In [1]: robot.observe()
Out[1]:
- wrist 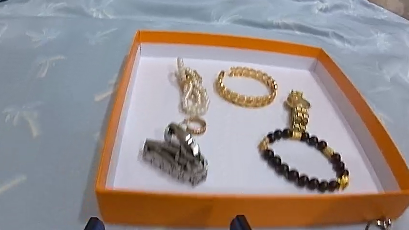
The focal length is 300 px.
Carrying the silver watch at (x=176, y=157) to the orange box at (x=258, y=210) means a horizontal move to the right in the frame.
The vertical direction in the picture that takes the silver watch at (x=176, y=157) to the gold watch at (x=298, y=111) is up.
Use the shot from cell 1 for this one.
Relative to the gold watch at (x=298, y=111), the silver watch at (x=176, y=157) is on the left in the image.
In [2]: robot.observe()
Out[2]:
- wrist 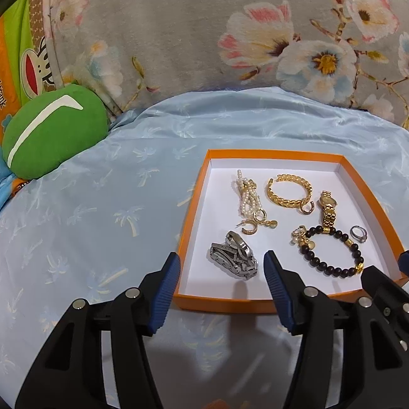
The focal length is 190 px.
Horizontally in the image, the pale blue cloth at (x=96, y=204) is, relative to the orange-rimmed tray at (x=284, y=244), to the left.
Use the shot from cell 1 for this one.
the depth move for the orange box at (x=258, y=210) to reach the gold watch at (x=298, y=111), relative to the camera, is farther
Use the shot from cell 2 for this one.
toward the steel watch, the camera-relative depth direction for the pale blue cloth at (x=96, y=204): closer
